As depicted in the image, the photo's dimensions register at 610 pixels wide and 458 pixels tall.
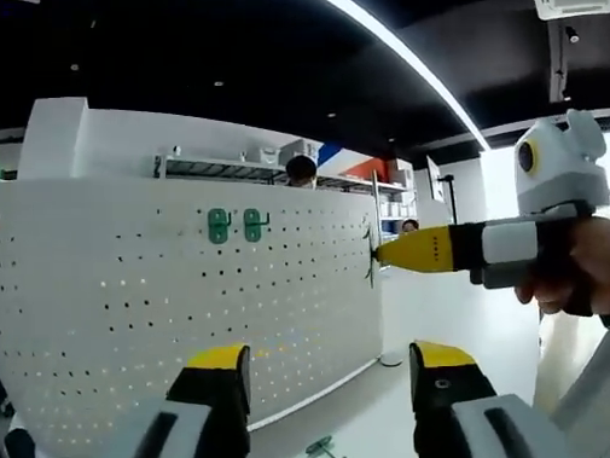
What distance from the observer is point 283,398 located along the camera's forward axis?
1.137 feet

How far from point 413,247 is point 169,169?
2609 millimetres

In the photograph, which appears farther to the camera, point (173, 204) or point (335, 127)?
point (335, 127)

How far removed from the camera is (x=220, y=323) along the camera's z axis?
0.301 metres

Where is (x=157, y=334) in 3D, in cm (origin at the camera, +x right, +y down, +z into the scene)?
(-17.6, 12.2, 24.7)

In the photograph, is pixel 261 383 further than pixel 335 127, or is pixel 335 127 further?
pixel 335 127

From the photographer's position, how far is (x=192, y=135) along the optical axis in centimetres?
262.3

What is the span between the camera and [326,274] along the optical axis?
427 mm

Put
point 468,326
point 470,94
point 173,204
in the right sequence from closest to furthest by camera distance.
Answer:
1. point 173,204
2. point 468,326
3. point 470,94

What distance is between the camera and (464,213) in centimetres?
473.0

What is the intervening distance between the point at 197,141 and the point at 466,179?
519.7 cm

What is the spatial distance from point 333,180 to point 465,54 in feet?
8.161

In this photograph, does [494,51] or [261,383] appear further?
[494,51]

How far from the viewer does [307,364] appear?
38.5cm

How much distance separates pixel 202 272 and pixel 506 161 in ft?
19.664

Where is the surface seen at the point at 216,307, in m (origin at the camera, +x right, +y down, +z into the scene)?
(-0.113, 0.099, 0.301)

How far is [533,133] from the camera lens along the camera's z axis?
0.377 ft

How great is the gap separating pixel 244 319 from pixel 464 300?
0.857 meters

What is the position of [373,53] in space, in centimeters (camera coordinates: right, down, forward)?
(67.4, -182.3, 213.4)

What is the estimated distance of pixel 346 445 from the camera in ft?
0.838

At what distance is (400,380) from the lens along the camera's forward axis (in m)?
0.407

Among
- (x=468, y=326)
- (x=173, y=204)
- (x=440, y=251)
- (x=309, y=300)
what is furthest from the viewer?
(x=468, y=326)

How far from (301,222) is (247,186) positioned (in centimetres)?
10.5
